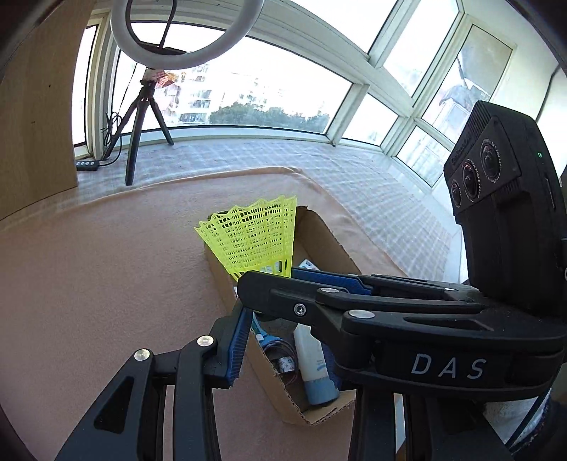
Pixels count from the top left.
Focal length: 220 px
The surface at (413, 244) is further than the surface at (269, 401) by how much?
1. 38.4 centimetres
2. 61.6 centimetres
1.
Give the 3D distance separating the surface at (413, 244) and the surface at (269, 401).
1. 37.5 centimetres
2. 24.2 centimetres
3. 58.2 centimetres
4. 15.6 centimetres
3.
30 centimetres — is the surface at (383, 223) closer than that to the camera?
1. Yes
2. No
2.
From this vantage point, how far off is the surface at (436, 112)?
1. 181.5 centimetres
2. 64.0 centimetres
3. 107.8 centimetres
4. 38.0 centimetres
3.
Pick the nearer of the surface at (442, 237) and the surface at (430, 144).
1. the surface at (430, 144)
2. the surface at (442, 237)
2.
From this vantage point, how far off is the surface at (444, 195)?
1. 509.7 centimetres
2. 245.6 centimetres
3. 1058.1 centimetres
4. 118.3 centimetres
4.
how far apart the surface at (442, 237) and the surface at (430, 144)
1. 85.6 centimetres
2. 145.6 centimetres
1.
